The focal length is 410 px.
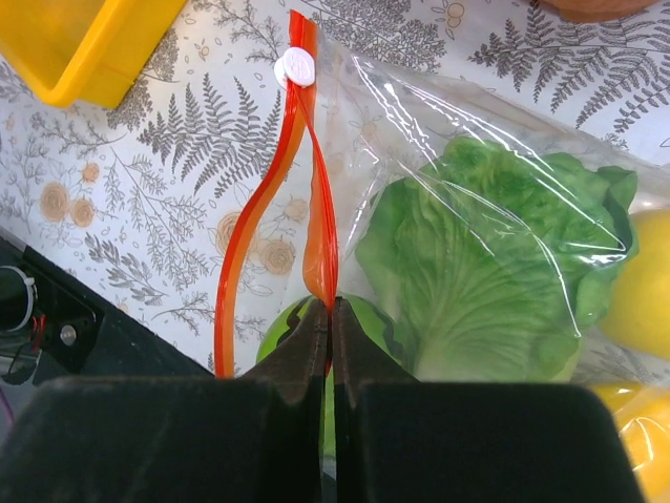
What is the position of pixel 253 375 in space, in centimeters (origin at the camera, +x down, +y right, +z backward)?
(2.4, -1.6, -8.0)

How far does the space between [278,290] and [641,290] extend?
231mm

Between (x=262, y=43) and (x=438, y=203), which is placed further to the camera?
(x=262, y=43)

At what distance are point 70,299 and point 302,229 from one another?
25.2cm

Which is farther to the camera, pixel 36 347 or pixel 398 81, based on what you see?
pixel 36 347

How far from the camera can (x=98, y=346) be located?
391mm

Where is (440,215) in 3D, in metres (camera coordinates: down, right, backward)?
(-0.019, 0.056, -0.219)

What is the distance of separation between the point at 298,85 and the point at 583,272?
162mm

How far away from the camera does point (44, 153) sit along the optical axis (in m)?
0.414

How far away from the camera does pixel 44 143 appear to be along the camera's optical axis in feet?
1.357

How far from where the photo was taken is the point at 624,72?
0.245 m

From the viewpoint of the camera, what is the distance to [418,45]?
0.286 metres

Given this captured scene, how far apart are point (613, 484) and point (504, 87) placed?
0.929ft

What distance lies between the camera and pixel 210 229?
34.4 cm

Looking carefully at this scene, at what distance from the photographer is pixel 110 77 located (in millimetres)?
343

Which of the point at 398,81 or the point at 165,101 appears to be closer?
the point at 398,81

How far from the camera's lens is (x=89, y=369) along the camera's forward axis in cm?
39.2
